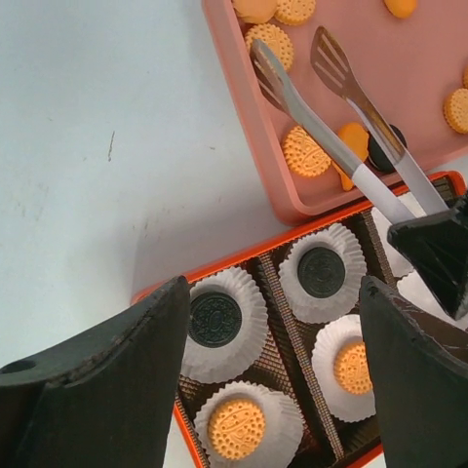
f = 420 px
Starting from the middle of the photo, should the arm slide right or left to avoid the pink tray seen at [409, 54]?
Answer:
left
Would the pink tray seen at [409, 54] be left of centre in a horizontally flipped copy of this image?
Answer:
yes
